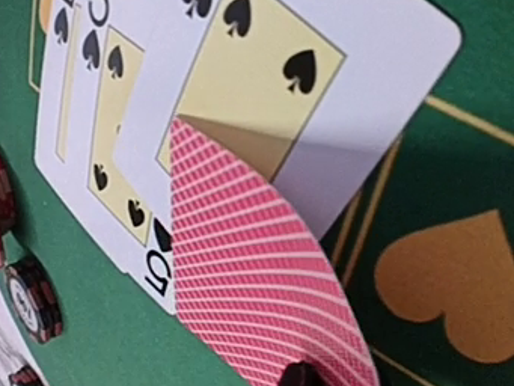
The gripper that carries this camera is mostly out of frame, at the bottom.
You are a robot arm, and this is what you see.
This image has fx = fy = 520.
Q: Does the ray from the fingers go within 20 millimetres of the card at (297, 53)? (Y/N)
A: N.
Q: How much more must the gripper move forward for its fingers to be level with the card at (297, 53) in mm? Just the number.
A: 32
